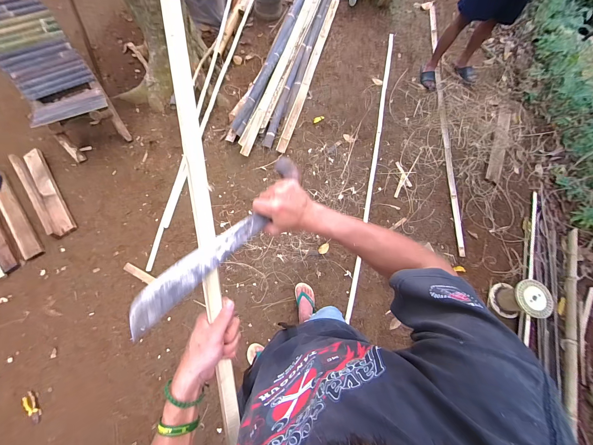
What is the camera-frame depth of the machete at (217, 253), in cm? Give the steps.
Edges: (129, 329), (297, 168)
Real size across the line of sight ≈ 38.7 cm
Size in pixels = √((297 − 129)² + (329 − 168)²) = 233 px
Focal length ≈ 260 px
Distance from the camera = focal length × real size / size in pixels = 260 × 38.7 / 233 = 43.2 cm
